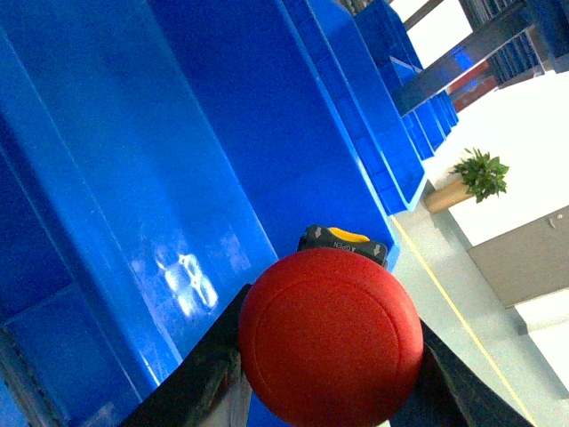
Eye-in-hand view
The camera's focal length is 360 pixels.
Point to the held red button.
Answer: <329, 350>
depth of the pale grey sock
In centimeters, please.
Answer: can't see any pale grey sock
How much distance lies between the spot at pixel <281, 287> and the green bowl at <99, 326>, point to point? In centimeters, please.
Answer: no green bowl in view
How much larger is the depth of the spot at pixel <334, 174> than that of the spot at pixel <18, 89>? In centimeters, please.
Answer: 31.1
